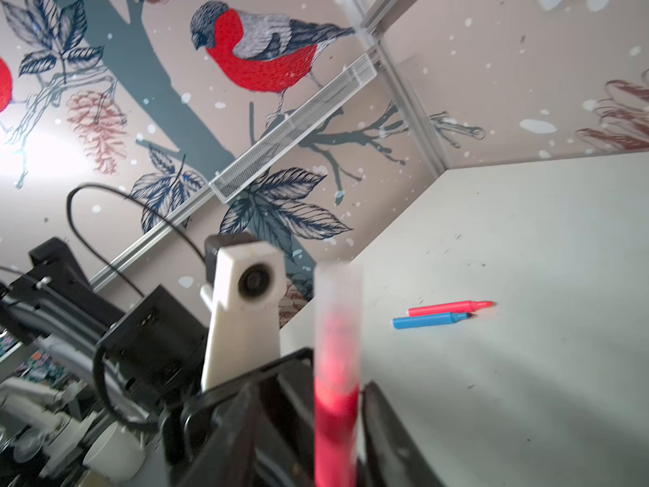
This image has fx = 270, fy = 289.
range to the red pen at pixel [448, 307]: 410 millimetres
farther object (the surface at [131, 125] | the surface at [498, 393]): The surface at [131, 125]
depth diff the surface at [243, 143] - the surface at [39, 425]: -261 millimetres
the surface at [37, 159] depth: 546 millimetres
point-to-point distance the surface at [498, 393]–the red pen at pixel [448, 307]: 123 millimetres
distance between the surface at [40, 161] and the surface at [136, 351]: 641 millimetres
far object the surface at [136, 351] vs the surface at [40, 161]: The surface at [40, 161]
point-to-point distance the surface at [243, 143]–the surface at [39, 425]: 1202 millimetres
